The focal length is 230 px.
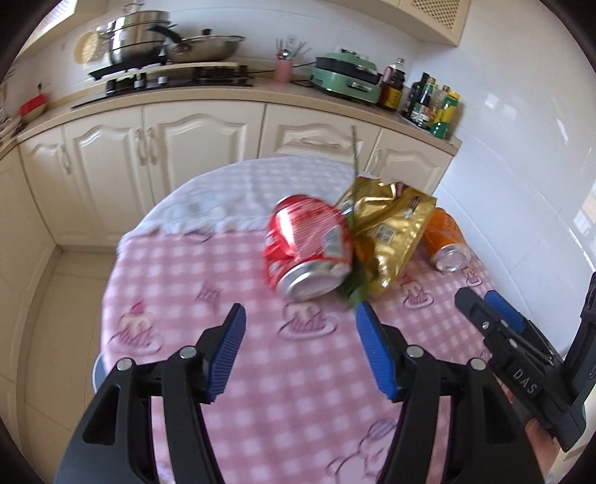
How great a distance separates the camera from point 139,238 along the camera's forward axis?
221 mm

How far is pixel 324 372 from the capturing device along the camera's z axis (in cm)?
17.1

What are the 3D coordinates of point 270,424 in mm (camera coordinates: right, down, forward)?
(-22, 129, 132)

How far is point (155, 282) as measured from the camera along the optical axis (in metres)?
0.19

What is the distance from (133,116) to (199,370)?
81.1 centimetres

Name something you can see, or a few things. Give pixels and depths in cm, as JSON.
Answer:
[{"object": "table", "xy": [178, 283], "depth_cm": 19.8}, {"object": "red can", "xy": [307, 248], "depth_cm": 18.9}, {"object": "gold bag", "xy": [387, 231], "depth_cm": 24.2}, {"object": "orange can", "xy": [445, 238], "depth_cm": 27.1}]

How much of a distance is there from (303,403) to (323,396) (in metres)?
0.02

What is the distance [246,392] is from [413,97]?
1170 mm

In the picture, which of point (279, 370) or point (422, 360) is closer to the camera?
point (422, 360)

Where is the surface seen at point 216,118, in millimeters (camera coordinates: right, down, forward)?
(-258, -401, 592)

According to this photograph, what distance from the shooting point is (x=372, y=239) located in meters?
0.25

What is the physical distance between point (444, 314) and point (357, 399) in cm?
16.3

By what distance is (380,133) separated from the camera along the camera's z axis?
0.71 m

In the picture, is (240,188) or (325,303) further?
(240,188)

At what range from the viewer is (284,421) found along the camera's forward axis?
0.14 m

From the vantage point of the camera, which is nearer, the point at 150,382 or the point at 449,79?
the point at 150,382

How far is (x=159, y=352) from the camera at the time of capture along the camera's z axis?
0.15m

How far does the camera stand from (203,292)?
7.81 inches
